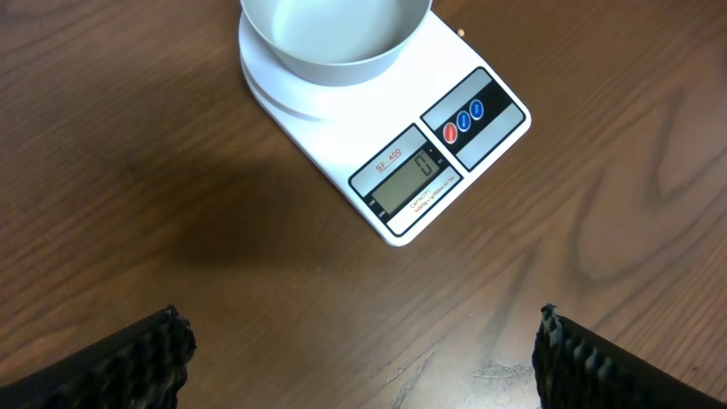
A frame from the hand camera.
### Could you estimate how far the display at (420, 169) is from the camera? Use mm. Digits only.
269

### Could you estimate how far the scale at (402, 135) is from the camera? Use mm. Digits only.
270

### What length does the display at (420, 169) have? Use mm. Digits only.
51

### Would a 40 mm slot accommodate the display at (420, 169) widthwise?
Yes

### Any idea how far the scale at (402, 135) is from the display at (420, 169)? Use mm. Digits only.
28

